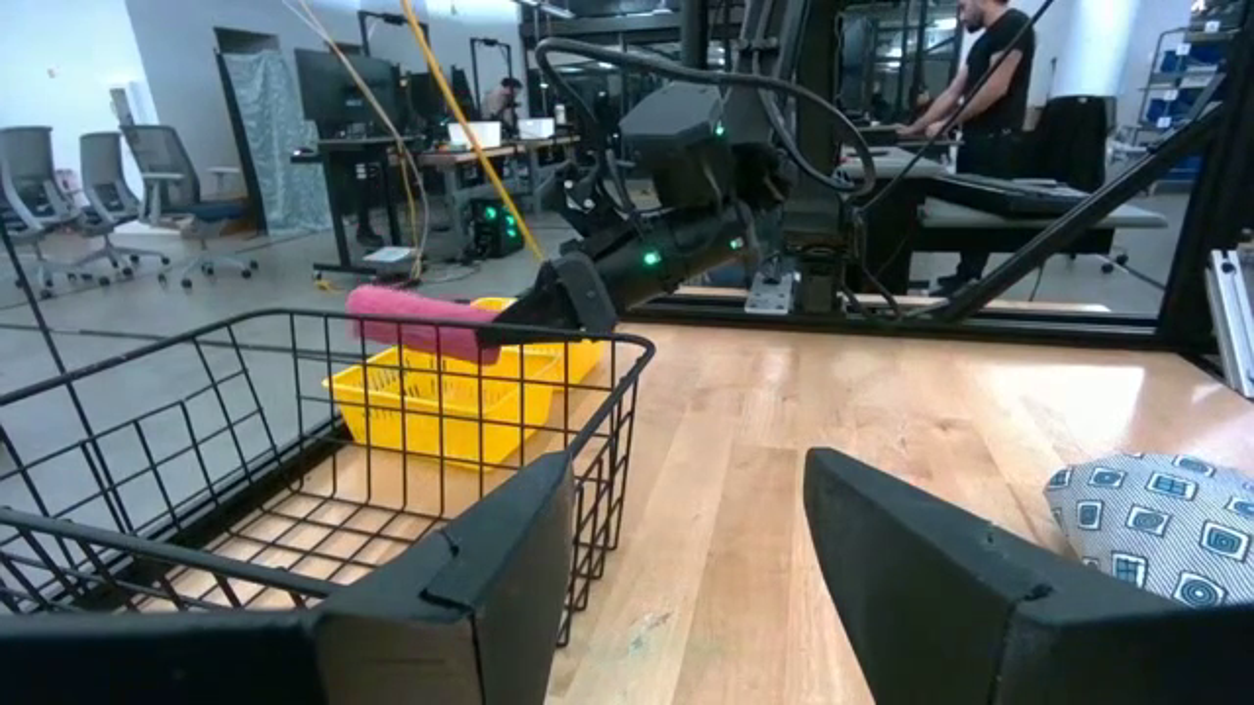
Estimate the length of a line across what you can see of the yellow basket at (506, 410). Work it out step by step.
Actual size ≈ 16.3 cm
Edges: (334, 399), (547, 413)
Apparent size = √((547 − 334)² + (413 − 399)²) = 213 px
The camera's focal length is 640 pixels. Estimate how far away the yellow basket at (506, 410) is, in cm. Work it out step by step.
Distance = focal length × actual size / apparent size = 640 × 16.3 / 213 = 49.0 cm
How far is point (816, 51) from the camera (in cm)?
60.2
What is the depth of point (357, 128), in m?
4.05
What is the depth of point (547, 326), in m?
0.41
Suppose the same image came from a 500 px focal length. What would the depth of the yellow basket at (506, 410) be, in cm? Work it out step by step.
Distance = focal length × actual size / apparent size = 500 × 16.3 / 213 = 38.3 cm
